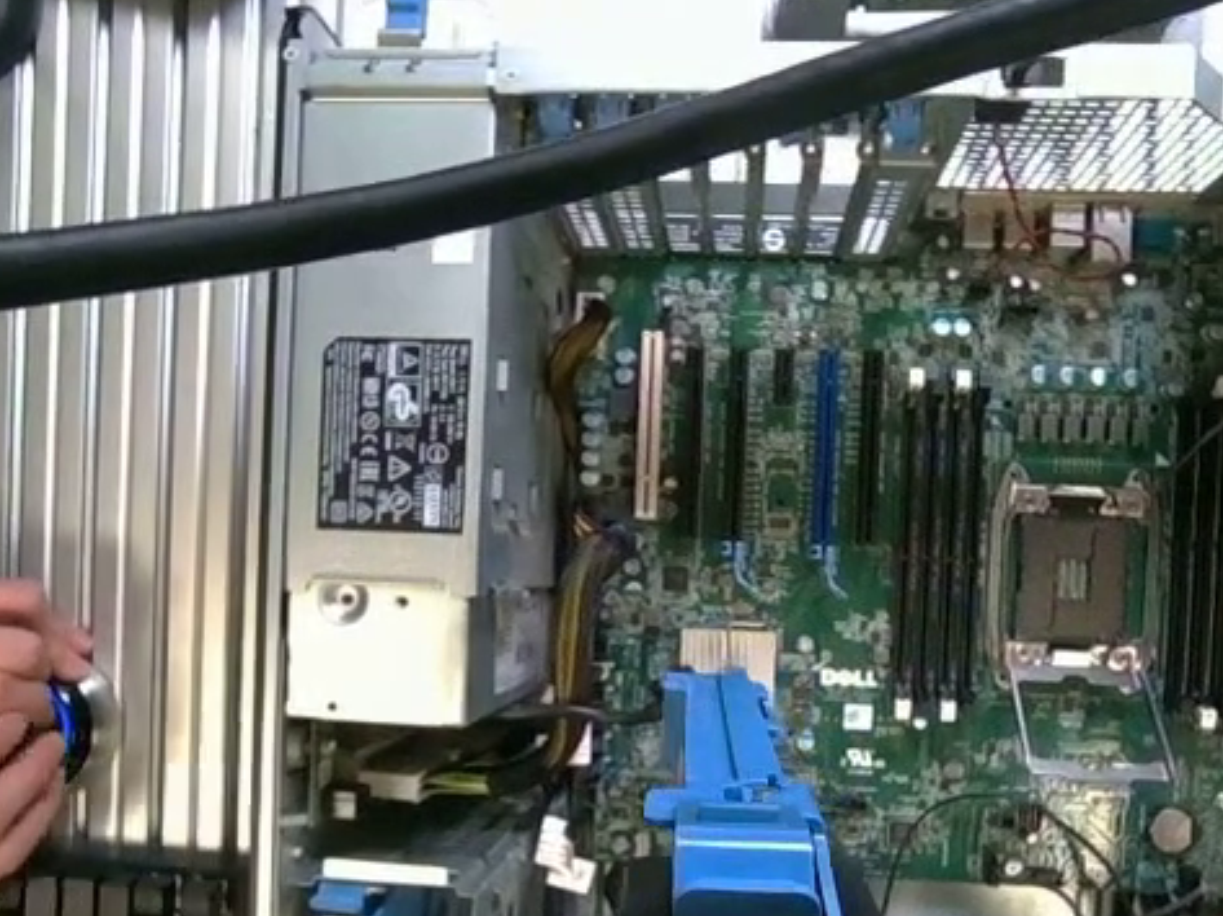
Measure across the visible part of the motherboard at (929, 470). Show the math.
True span ≈ 29.3 cm
Edge pixels: (920, 876), (935, 250)
Span in the image = sqrt((935 - 920)^2 + (876 - 250)^2) = 626 px
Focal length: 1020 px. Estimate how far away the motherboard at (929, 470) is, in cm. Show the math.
Depth = focal length * true span / span in the image = 1020 * 29.3 / 626 = 47.7 cm
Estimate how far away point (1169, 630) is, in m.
0.466
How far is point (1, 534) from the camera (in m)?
0.527
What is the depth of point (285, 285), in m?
0.341
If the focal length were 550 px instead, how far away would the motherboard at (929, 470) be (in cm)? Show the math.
Depth = focal length * true span / span in the image = 550 * 29.3 / 626 = 25.7 cm
